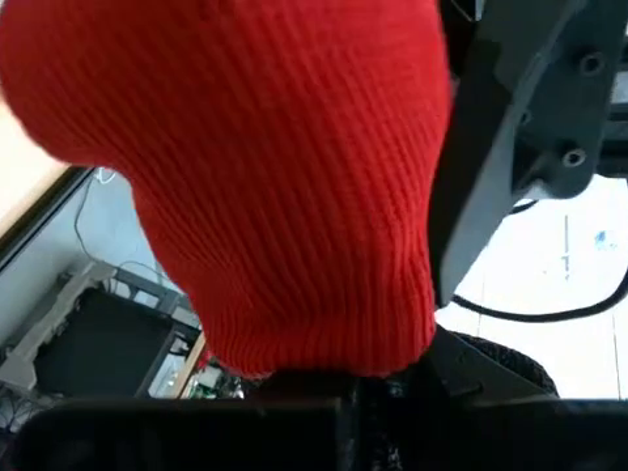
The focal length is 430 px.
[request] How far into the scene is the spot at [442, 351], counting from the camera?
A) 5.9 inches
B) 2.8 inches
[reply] B
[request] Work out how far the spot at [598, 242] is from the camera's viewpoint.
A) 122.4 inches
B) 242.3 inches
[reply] A
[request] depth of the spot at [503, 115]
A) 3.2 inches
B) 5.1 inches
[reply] A
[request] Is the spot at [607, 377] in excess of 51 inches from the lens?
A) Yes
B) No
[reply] A
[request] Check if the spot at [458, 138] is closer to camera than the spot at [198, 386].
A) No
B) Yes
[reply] B
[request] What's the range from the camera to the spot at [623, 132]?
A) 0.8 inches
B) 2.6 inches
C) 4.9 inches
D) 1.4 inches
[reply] C
